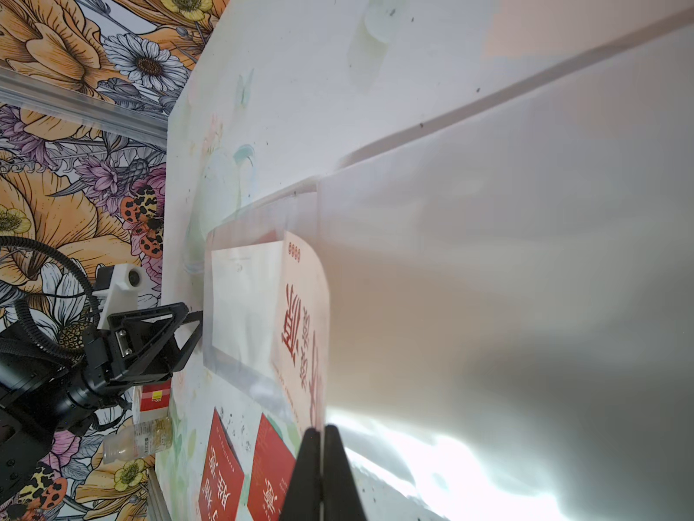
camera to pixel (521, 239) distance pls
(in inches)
4.4 in
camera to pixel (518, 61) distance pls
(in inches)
4.7 in
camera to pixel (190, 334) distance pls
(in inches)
13.8 in
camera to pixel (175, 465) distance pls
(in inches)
17.7 in
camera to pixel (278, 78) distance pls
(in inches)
10.1 in
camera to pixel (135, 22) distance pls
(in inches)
15.0 in
